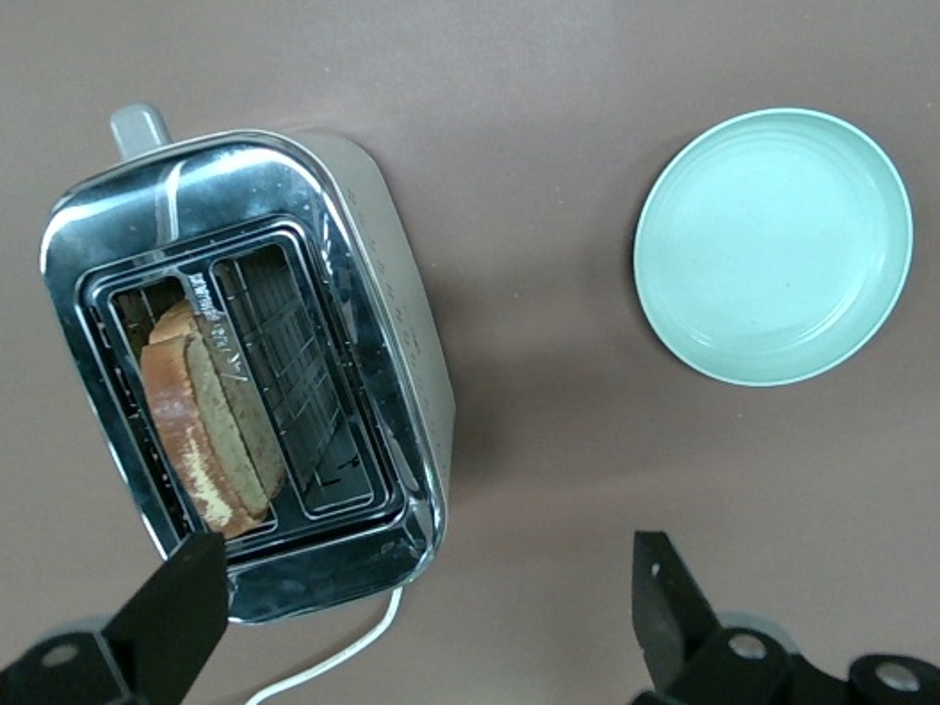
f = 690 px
After flipping this image so top swaps with bottom, is the chrome two-slot toaster @ (x=269, y=232) on the left or right?
Left.

With columns numbered from the right edge, is the column shift that would bring the chrome two-slot toaster @ (x=269, y=232) to the centre negative or positive?
Negative.

